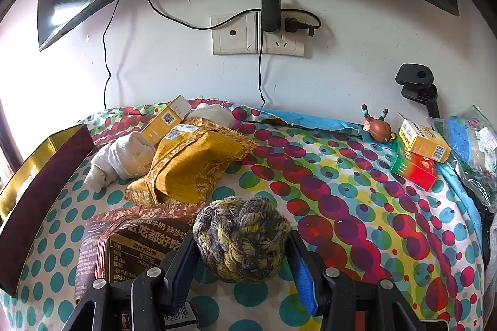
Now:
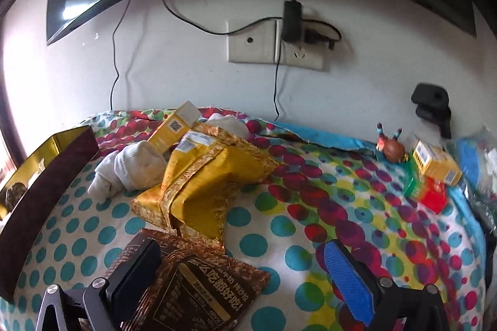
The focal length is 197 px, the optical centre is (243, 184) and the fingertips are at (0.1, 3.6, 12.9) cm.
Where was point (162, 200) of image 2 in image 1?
[148, 176]
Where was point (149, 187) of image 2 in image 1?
[142, 175]
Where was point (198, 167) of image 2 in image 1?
[181, 148]
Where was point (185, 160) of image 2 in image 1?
[170, 145]
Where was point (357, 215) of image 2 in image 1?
[340, 190]
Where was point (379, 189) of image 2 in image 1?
[364, 166]
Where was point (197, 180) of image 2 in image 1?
[180, 157]
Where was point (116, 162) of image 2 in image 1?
[110, 153]
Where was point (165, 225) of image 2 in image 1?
[153, 203]
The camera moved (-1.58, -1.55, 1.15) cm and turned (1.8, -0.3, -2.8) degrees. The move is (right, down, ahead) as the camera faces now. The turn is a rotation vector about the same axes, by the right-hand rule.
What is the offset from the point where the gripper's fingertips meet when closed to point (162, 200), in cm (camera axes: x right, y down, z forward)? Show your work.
Same point in image 1: (148, 176)
Lens distortion: too large to triangulate
Estimated depth ≈ 15.2 cm
Right of the camera ≈ -6.7 cm
Down from the camera ≈ 1.2 cm
From the fingertips = (right, down, depth) − fingertips = (-6.7, 1.2, 15.2) − (0.1, 3.6, 12.9) = (-6.8, -2.4, 2.3) cm
If I closed now, would that point be between the fingertips? no
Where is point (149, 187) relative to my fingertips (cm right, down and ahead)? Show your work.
Same point in image 1: (142, 175)
Lens distortion: too large to triangulate
Estimated depth ≈ 19.8 cm
Right of the camera ≈ -10.3 cm
Down from the camera ≈ 0.3 cm
From the fingertips = (right, down, depth) − fingertips = (-10.3, 0.3, 19.8) − (0.1, 3.6, 12.9) = (-10.4, -3.3, 6.9) cm
If I closed now, would that point be between the fingertips? no
